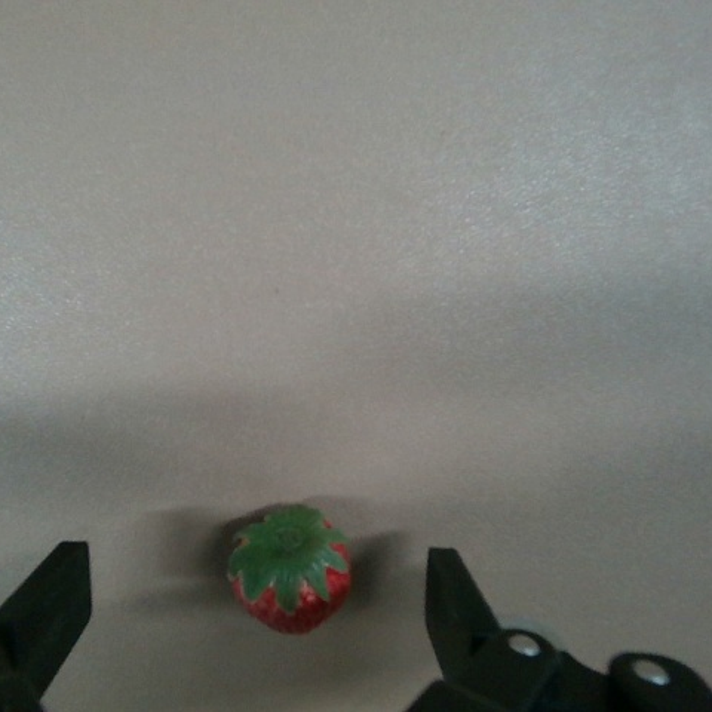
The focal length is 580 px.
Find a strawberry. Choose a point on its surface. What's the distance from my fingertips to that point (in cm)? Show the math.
Where the fingertips would meet: at (259, 579), depth ≈ 16.4 cm
Strawberry: at (288, 564), depth ≈ 14.4 cm
Forward = object depth - fingertip depth = 14.4 - 16.4 = -2.0 cm
Right of the fingertips ≈ 0.9 cm
Down from the fingertips ≈ -1.2 cm
Straight-line distance = sqrt(forward^2 + right^2 + down^2) = sqrt((-2.0)^2 + 0.9^2 + (-1.2)^2) = 2.5 cm
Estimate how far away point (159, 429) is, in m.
0.17
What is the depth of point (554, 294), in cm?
15.9
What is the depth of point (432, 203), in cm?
15.8
